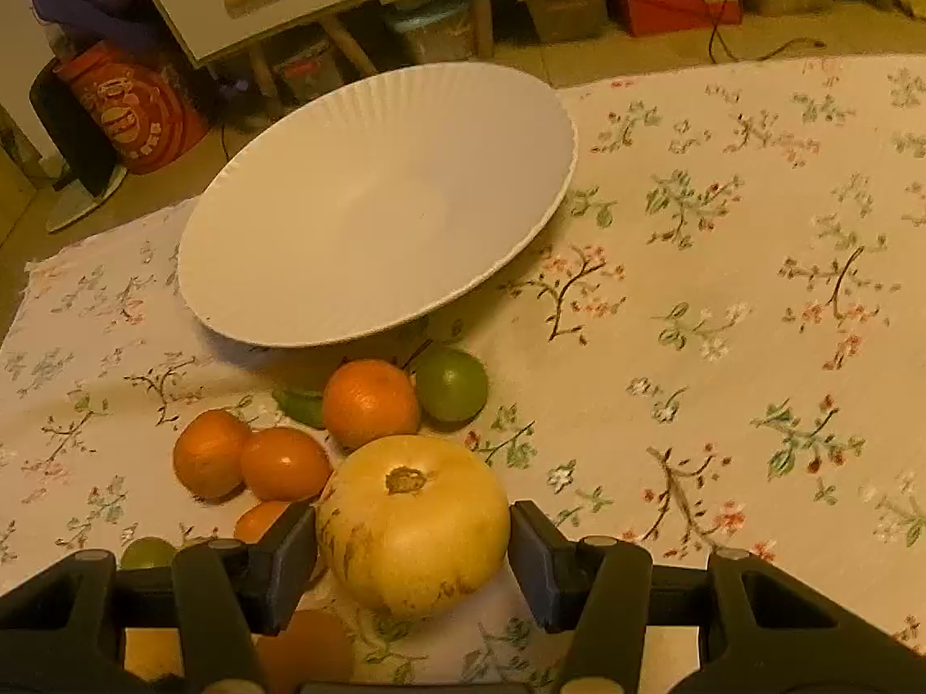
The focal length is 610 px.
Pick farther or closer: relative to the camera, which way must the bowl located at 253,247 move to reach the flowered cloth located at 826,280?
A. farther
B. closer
B. closer
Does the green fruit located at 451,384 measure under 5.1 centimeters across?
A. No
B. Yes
B. Yes
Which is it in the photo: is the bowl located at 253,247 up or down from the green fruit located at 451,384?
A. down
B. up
B. up
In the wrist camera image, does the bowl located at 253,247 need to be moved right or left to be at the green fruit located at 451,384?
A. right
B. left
A. right
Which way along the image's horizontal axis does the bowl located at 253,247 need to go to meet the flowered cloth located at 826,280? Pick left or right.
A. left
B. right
B. right
